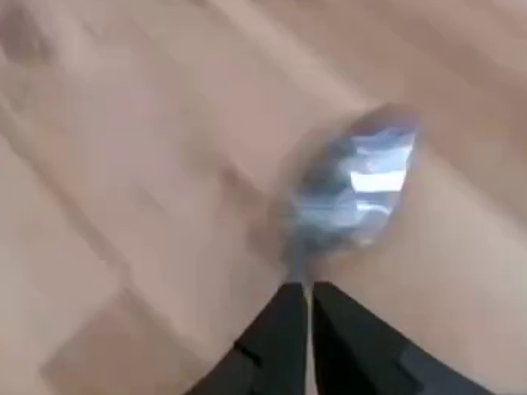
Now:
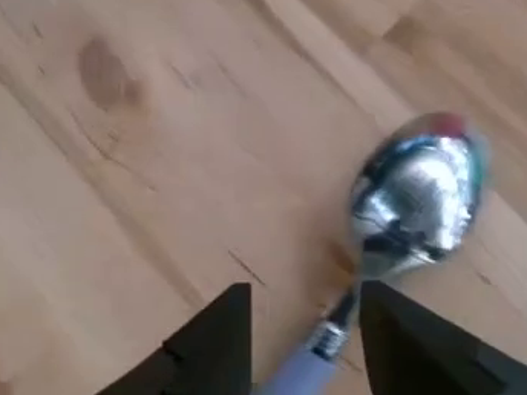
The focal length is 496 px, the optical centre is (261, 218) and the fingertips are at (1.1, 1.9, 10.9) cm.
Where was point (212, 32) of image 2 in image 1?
out of view
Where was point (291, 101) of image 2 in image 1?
[193, 45]
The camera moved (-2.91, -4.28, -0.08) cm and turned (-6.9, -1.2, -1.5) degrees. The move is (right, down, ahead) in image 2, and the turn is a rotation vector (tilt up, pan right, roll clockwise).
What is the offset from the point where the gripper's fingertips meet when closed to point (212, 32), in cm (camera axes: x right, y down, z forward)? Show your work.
In image 1: out of view, so can't triangulate
Depth ≈ 17.3 cm
Right of the camera = (x - centre x) · depth / focal length = (212 - 261) · 17.3 / 496 = -1.7 cm
Down from the camera = (y - centre y) · depth / focal length = (32 - 218) · 17.3 / 496 = -6.5 cm
From the fingertips = (right, down, depth) - fingertips = (-1.7, -6.5, 17.3) - (1.1, 1.9, 10.9) = (-2.8, -8.4, 6.4) cm
Between the fingers? no
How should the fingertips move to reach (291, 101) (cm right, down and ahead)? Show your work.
In image 1: (193, 45)
Lens distortion: small
Corrected for the turn = (193, 45) rotated by (6.9, 1.2, 1.5) degrees = (206, -26)
Disparity in y = -26 - 101 = -127 px
Pixels from centre = -26 - 218 = -244 px
Depth = (focal length · move down - pixels from centre · move ahead) / disparity = (496 · (-4.28) - (-244) · (-0.08)) / (-127) = (-2122.88 - 19.52) / (-127) = -2142.4 / (-127) = 16.9 cm
Right of the camera = (x - centre x) · depth / focal length = (291 - 261) · 16.9 / 496 = 1.0 cm
Down from the camera = (y - centre y) · depth / focal length = (101 - 218) · 16.9 / 496 = -4.0 cm
From the fingertips = (right, down, depth) - fingertips = (1.0, -4.0, 16.9) - (1.1, 1.9, 10.9) = (-0.1, -5.9, 6.0) cm
Between the fingers? no
